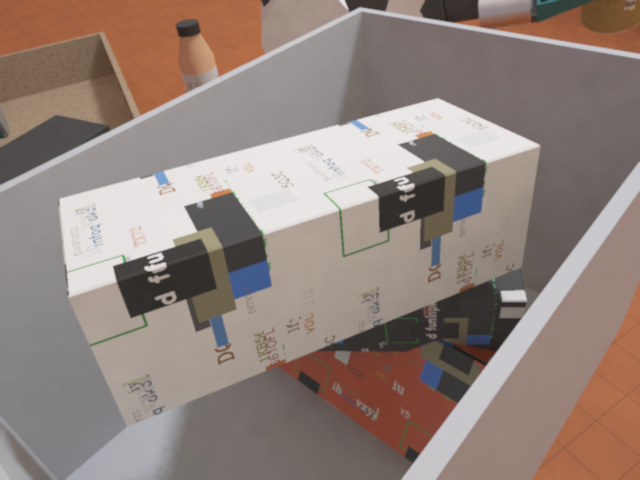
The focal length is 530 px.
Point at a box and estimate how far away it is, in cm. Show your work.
Position in the image: (289, 247)
Endpoints: (78, 319), (524, 138)
Apparent span = sqrt((524 - 78)^2 + (319 - 138)^2) = 481 px
Real span: about 20.5 cm
Distance from the camera = focal length * real span / apparent span = 530 * 20.5 / 481 = 22.6 cm
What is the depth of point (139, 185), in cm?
24.5
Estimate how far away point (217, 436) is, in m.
0.397
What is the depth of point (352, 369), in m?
0.373
